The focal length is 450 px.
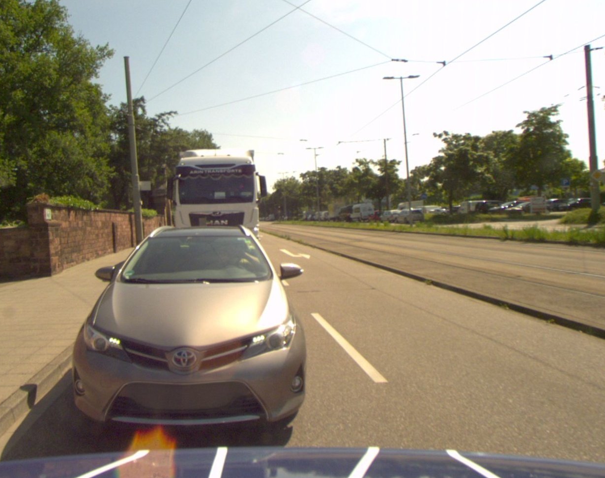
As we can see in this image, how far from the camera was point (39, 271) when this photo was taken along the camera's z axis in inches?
446

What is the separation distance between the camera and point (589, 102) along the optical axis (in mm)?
29531

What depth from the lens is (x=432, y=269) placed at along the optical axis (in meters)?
13.0

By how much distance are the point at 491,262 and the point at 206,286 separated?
1100 centimetres

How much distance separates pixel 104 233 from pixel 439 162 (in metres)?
38.7

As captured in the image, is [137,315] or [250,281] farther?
[250,281]

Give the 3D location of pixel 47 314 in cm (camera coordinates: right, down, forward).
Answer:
(-458, 135, 731)

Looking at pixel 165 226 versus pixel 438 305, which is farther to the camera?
pixel 165 226

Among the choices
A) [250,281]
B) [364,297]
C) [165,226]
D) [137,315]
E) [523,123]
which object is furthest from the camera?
[523,123]

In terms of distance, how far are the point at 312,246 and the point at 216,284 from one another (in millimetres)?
17746

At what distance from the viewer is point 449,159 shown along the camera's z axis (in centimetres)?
4391

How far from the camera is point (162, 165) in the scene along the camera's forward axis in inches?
1433

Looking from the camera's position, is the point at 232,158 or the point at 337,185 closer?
the point at 232,158

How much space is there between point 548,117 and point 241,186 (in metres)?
37.2

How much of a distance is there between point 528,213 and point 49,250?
4488cm

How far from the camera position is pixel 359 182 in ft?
226

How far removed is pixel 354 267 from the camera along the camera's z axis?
14.7 metres

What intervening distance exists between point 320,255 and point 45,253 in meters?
10.5

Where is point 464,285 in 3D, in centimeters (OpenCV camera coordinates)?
(321, 96, 1020)

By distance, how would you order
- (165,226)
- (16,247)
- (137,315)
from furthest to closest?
(165,226) → (16,247) → (137,315)

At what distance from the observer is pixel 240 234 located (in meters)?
13.8

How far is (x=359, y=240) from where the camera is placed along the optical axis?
25490 millimetres

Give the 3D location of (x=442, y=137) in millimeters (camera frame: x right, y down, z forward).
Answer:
(13559, -10471, 48858)
